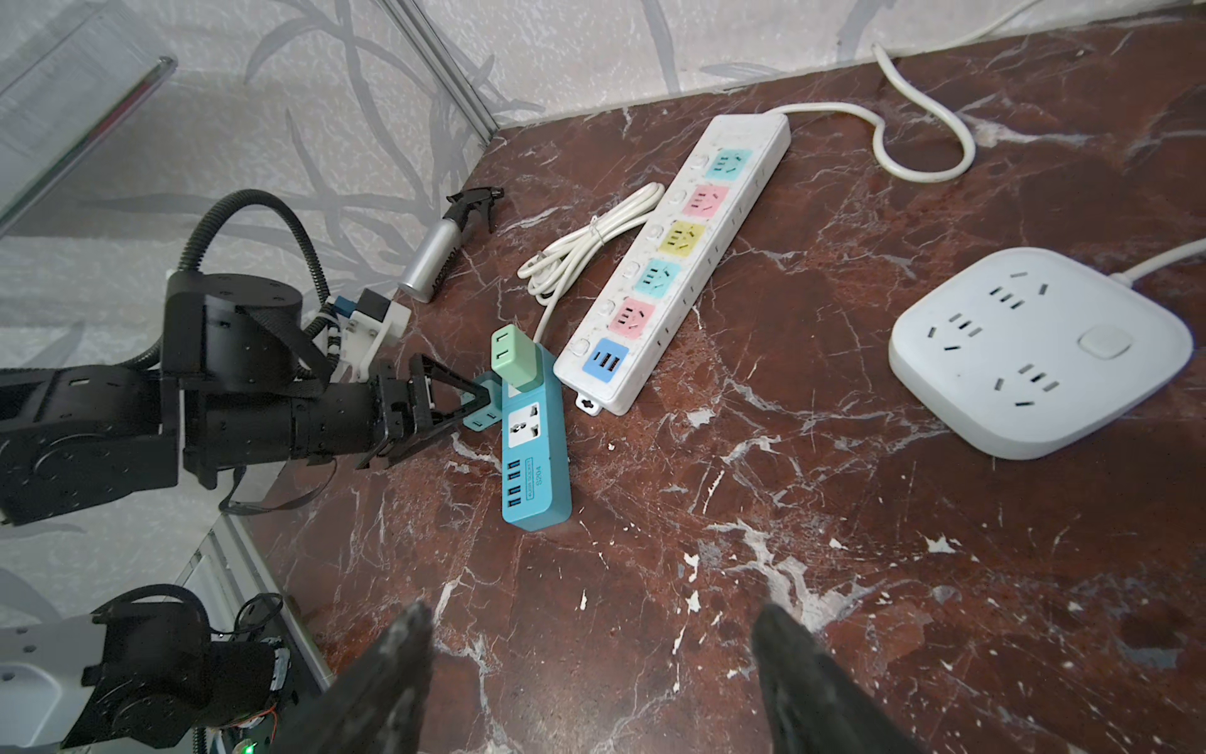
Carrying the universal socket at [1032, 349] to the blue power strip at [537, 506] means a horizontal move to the left in the frame.
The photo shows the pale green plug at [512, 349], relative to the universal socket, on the left.
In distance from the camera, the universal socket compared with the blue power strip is closer.
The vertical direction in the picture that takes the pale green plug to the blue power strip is down.
